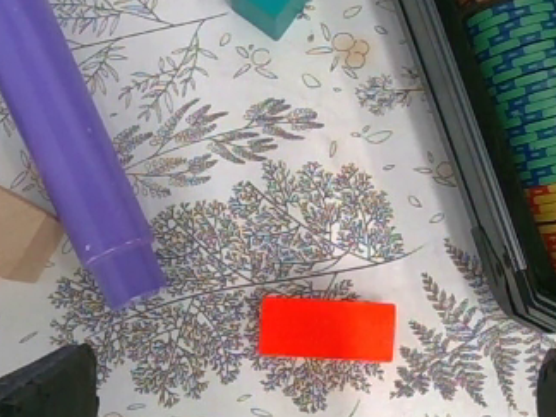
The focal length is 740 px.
Depth comparison of point <19, 374> and point <220, 402>: the farther is point <220, 402>.
Judging by eye, point <323, 4> is 33.3 cm from the camera.
The z-distance from the camera to point <477, 2> is 28.8 cm.
The actual distance between point <323, 4> and point <19, 374> is close to 24.9 cm.
